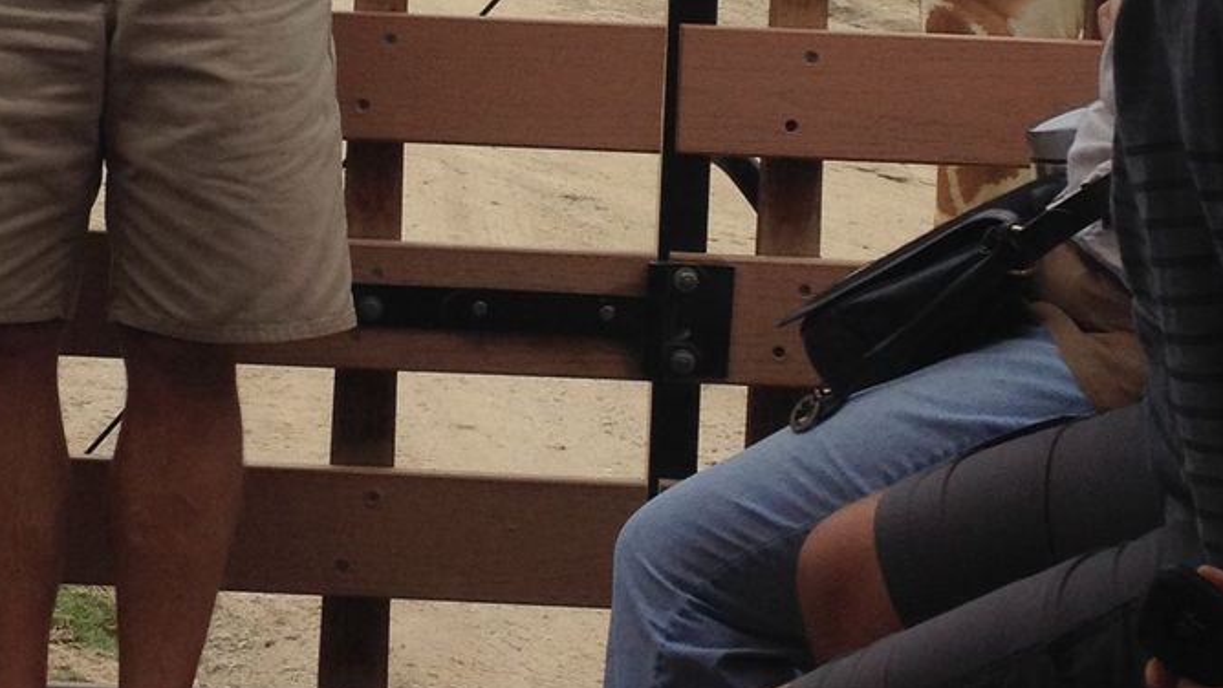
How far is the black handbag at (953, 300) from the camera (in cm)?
244.5
